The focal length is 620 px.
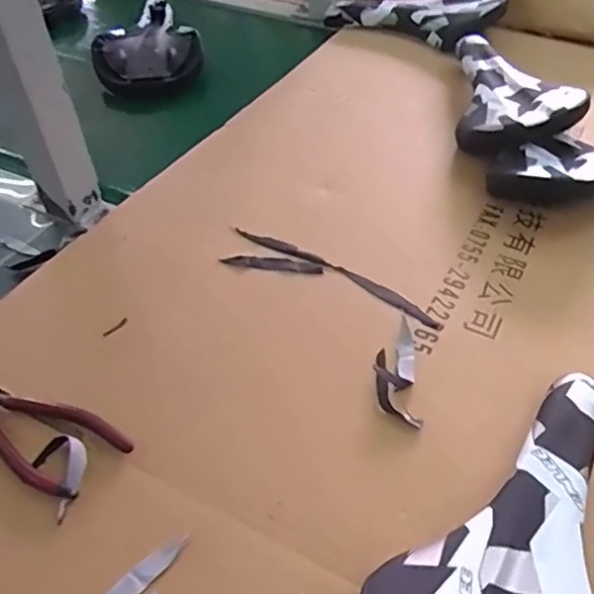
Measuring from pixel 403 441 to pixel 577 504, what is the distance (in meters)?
0.120

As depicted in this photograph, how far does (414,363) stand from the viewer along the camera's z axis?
0.475 m

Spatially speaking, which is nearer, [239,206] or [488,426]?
[488,426]

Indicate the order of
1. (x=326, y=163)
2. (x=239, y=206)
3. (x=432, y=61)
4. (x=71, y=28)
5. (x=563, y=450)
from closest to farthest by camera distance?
(x=563, y=450)
(x=239, y=206)
(x=326, y=163)
(x=432, y=61)
(x=71, y=28)

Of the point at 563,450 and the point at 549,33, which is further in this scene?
the point at 549,33

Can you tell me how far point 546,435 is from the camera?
1.283 feet

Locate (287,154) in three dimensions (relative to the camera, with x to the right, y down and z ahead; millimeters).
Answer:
(-9, -153, 666)

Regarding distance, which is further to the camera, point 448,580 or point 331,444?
point 331,444

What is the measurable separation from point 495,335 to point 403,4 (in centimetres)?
58.8

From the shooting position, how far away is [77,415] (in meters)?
0.448

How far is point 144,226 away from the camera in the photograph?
599 mm

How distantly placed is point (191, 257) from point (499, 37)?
0.756 metres

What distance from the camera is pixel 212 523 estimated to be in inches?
15.78

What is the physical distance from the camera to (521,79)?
676mm

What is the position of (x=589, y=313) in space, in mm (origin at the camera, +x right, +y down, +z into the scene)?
(243, 14, 497)

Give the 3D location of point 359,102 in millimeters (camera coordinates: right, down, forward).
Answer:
(81, -249, 778)

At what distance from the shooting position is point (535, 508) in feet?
1.169

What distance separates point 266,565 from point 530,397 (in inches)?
8.67

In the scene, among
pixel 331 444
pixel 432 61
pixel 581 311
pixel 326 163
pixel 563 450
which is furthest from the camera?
pixel 432 61

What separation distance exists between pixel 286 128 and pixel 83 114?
33.9 cm

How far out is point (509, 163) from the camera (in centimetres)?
61.4

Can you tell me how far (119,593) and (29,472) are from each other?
0.353 ft

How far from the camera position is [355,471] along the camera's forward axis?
1.375 ft
